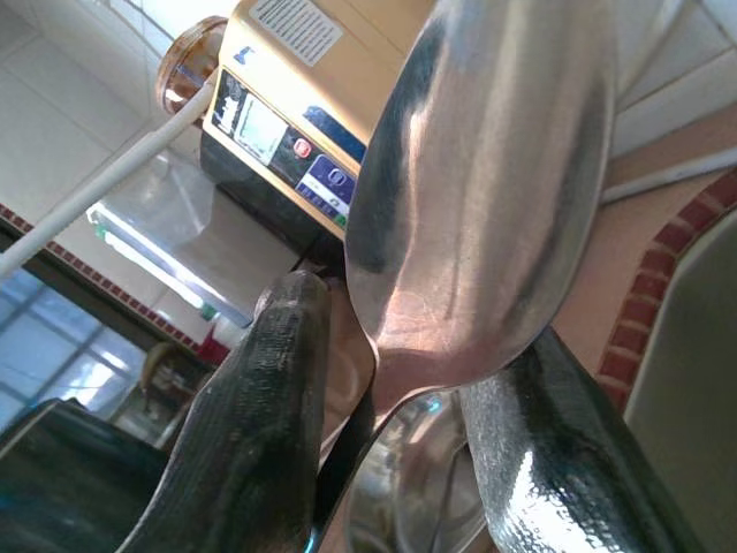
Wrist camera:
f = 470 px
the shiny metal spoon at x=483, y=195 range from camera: 3 inches
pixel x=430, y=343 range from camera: 3 inches
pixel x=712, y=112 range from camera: 13 inches
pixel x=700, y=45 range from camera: 12 inches
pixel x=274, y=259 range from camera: 21 inches
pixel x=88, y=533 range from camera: 16 inches
